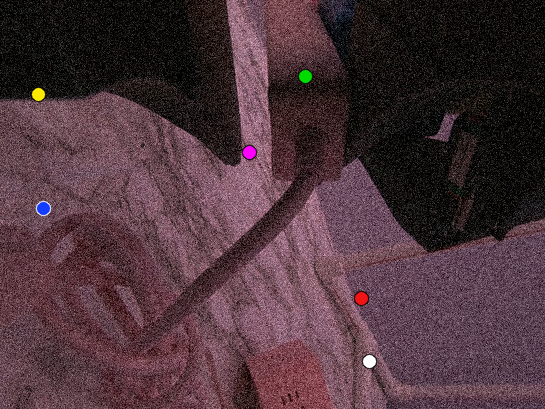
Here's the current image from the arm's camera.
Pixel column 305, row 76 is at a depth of 4.3 inches.
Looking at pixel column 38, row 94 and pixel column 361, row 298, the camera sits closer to pixel column 38, row 94.
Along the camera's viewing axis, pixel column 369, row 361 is 23.3 inches out.
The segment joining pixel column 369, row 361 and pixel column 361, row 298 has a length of 6.2 inches.
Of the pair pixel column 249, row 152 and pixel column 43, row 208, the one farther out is pixel column 249, row 152.
